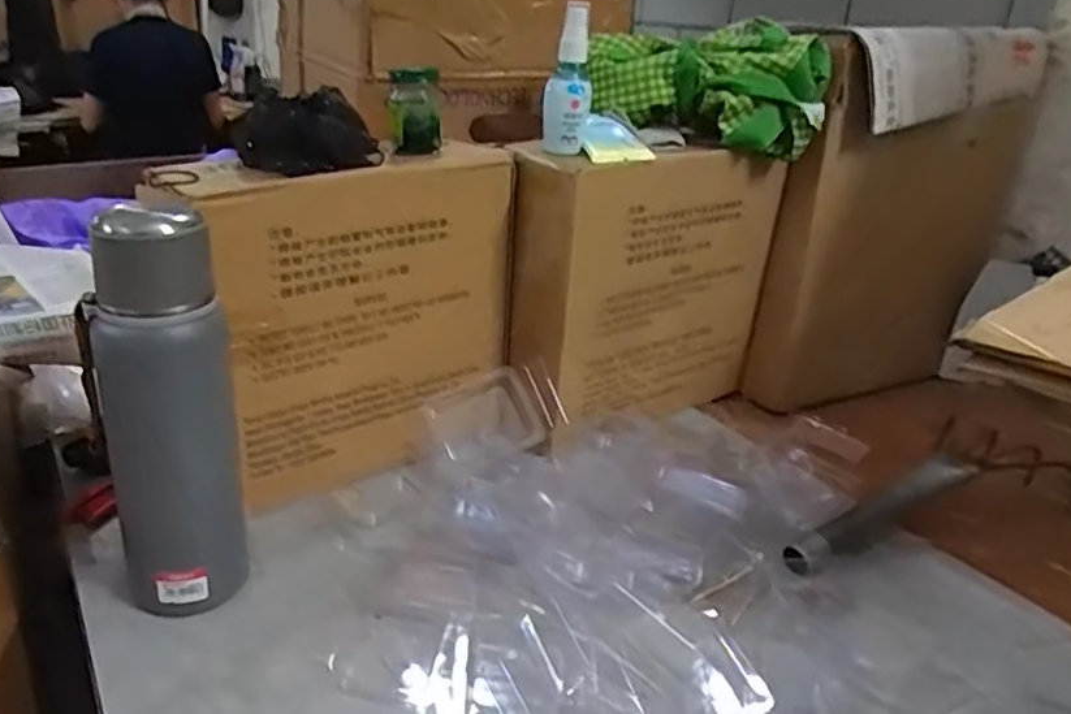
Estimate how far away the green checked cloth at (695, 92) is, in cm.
73.0
